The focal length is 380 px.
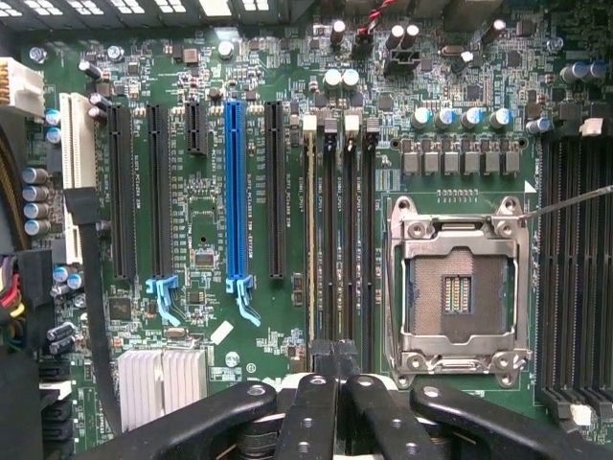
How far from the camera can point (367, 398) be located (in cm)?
10.0

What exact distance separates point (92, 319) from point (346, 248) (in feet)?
0.459

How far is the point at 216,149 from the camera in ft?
0.658

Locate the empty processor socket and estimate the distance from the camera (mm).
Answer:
(458, 288), 201 mm

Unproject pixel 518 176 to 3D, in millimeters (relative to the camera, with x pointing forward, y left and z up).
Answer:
(198, -113, 31)

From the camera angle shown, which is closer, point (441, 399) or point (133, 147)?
point (441, 399)

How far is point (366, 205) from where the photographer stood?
0.194m

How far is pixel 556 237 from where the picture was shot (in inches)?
7.77

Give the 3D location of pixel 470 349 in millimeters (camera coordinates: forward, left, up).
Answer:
(198, -87, -60)

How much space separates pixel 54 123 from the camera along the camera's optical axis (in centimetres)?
19.3

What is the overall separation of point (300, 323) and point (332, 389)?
9.8cm

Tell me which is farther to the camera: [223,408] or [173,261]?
[173,261]

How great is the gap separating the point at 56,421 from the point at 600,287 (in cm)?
30.3

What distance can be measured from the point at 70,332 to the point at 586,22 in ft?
1.050

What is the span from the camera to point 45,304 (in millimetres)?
201

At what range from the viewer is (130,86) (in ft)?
0.654

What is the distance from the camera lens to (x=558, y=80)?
19.5 cm

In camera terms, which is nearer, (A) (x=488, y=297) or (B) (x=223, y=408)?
(B) (x=223, y=408)
